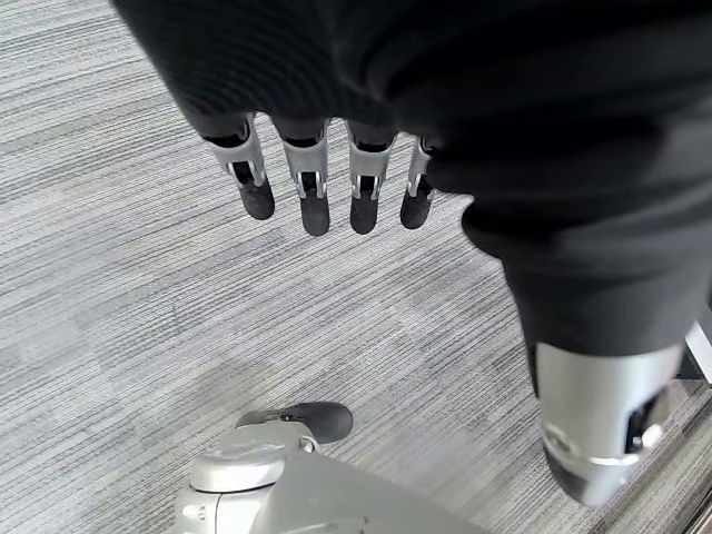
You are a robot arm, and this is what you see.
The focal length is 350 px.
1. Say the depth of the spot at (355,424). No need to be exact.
~56 centimeters
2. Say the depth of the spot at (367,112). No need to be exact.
~8 centimeters
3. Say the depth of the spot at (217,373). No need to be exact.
~53 centimeters
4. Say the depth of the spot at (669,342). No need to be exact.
~6 centimeters
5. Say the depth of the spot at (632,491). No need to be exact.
~61 centimeters
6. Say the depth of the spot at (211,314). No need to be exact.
~55 centimeters
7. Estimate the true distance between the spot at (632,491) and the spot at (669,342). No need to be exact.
~77 centimeters
